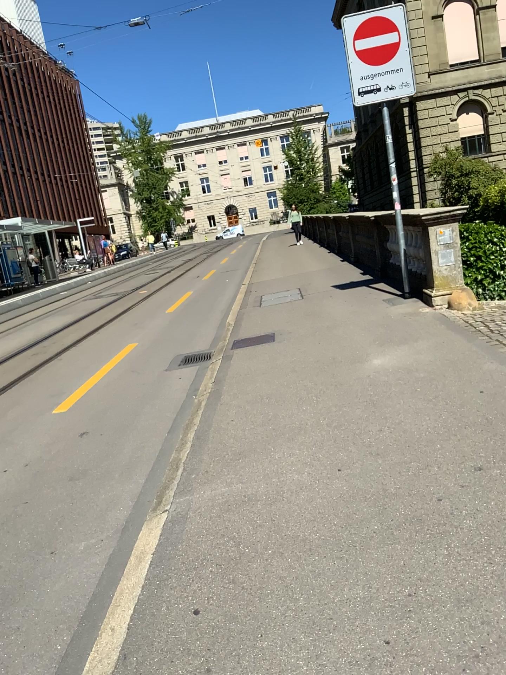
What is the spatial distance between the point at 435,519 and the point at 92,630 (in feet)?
4.85

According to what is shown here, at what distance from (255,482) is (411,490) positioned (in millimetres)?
839

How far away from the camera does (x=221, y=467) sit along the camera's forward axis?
10.9 feet

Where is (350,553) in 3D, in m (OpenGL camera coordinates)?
(0.39, -0.89, -2.30)

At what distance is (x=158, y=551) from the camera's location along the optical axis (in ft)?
8.55

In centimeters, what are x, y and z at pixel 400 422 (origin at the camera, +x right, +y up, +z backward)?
(89, -53, -344)

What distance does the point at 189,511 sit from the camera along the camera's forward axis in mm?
2906

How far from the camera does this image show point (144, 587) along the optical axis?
2.36 meters

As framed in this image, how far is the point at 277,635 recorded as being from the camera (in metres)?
1.94

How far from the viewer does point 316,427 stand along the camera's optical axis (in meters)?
3.60

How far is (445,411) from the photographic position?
11.4ft

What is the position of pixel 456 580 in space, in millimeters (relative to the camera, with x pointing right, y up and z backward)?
(723, -875, -2023)

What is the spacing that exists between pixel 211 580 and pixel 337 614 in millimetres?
578

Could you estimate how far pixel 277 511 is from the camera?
2738mm

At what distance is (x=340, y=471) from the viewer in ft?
9.81
